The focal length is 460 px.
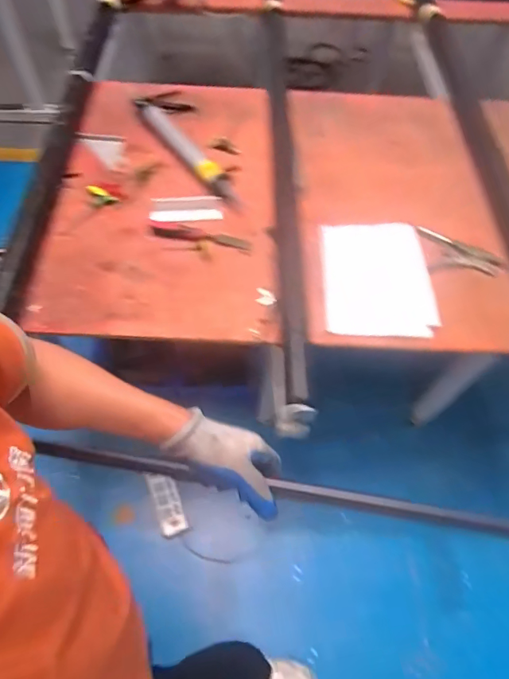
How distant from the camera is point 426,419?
1.640 metres

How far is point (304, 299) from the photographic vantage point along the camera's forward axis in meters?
0.988

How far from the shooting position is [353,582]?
1.440m

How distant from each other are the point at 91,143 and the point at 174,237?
387 millimetres

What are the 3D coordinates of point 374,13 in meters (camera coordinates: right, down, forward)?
(0.415, -1.125, 1.496)

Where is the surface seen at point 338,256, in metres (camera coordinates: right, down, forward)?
(0.200, -0.201, 1.073)

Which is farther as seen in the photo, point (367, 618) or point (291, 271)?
point (367, 618)

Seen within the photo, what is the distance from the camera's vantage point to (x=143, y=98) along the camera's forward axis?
4.039 ft

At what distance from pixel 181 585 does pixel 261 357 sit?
746mm

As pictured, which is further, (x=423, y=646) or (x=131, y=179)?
(x=423, y=646)

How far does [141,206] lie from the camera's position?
108.7 cm

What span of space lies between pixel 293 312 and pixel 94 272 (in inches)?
17.62

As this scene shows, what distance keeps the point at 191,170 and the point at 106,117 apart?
0.307m

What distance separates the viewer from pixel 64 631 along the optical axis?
310mm

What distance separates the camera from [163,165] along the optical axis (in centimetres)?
114.3

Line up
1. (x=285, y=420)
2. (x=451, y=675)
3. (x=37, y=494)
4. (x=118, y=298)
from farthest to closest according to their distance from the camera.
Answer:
(x=451, y=675) → (x=118, y=298) → (x=285, y=420) → (x=37, y=494)

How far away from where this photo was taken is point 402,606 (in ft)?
4.630

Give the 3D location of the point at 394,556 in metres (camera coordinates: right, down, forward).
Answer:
(0.426, 0.652, 1.435)

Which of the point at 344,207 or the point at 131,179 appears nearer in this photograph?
the point at 131,179

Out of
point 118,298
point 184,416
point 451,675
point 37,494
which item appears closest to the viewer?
point 37,494

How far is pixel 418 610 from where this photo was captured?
1.404 m

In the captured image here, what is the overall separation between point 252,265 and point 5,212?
125.3 centimetres

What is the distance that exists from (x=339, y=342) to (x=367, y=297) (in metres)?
0.133
